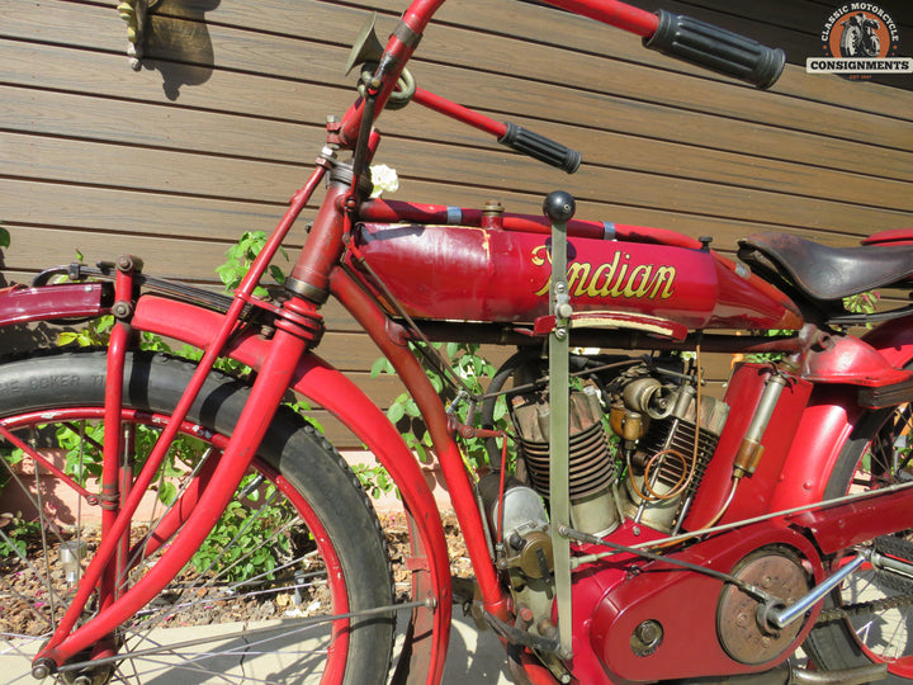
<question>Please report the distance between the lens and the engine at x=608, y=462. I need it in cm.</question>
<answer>90 centimetres or so.</answer>
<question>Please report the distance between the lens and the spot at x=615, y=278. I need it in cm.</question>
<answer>83 centimetres or so.</answer>
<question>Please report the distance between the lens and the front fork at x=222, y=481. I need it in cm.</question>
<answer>75 centimetres or so.</answer>
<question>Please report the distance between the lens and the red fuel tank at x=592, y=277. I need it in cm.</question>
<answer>83 centimetres or so.</answer>
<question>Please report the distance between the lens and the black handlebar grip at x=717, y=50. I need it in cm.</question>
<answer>69 centimetres or so.</answer>
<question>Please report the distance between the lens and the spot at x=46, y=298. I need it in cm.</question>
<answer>74 centimetres or so.</answer>
